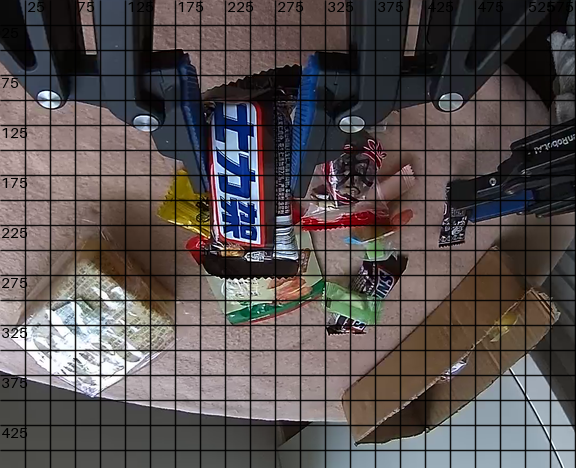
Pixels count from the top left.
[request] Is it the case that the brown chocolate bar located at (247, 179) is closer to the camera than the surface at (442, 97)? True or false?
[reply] False.
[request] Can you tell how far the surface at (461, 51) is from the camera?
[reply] 5.6cm.
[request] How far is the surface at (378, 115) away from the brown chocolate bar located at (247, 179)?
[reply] 4.5cm.
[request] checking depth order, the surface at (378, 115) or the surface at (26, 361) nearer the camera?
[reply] The surface at (378, 115).
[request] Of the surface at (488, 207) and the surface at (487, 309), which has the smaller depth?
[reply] The surface at (488, 207).
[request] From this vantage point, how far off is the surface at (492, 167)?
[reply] 21.4cm.
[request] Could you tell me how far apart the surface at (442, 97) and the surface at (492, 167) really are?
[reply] 18.7cm.
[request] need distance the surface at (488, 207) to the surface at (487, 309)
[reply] 9.2cm.
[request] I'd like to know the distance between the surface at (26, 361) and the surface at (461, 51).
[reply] 34.7cm.
